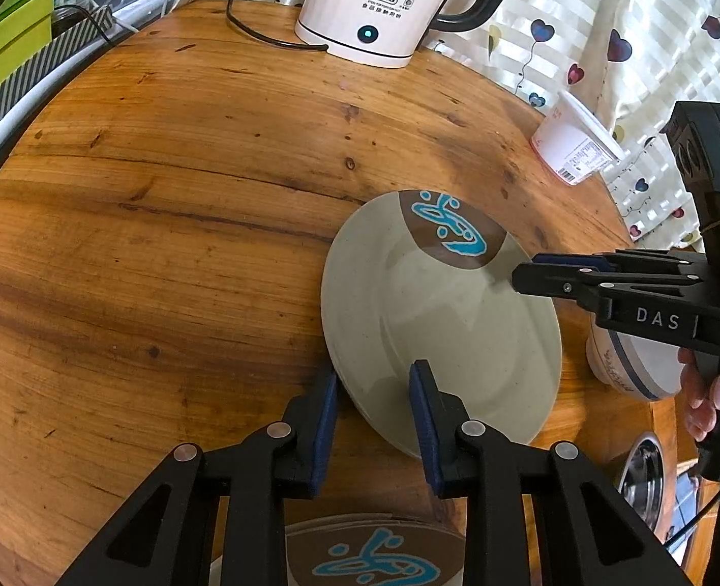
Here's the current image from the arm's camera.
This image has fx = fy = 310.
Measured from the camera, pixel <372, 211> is 151 mm away.
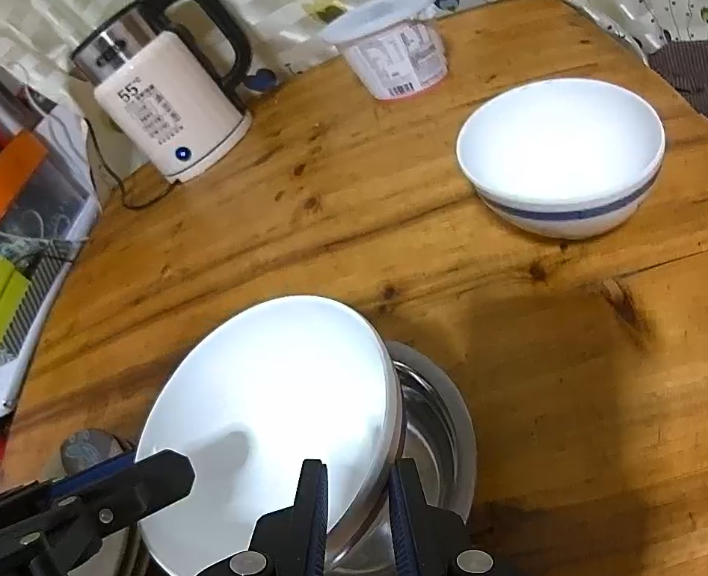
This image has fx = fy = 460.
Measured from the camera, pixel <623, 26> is 528 mm away.
